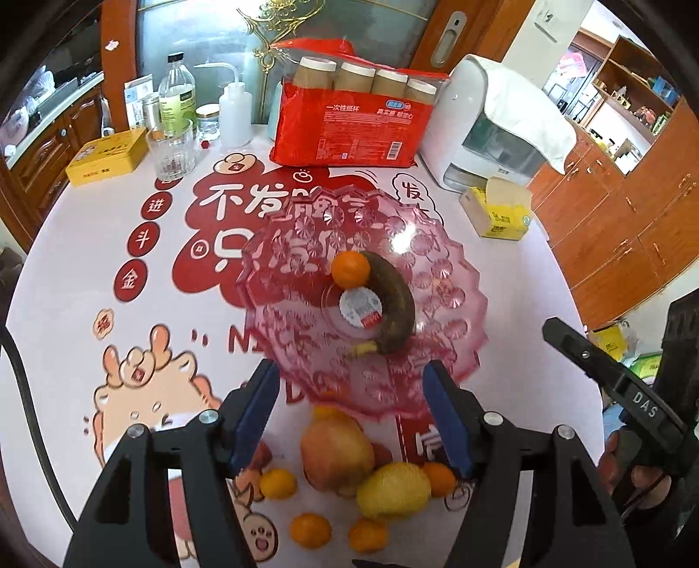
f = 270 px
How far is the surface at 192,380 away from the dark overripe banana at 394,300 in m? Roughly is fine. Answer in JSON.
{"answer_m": 0.24}
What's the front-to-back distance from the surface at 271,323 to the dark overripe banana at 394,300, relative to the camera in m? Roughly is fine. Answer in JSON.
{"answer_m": 0.07}
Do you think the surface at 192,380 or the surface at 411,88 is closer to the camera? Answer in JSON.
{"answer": "surface at 192,380"}
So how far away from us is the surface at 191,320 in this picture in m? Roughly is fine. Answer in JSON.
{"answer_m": 0.27}
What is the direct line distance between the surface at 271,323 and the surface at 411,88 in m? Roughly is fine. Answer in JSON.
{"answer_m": 0.45}
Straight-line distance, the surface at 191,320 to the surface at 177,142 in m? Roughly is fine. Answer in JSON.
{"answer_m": 0.30}
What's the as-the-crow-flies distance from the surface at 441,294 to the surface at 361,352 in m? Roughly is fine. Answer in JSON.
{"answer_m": 0.13}
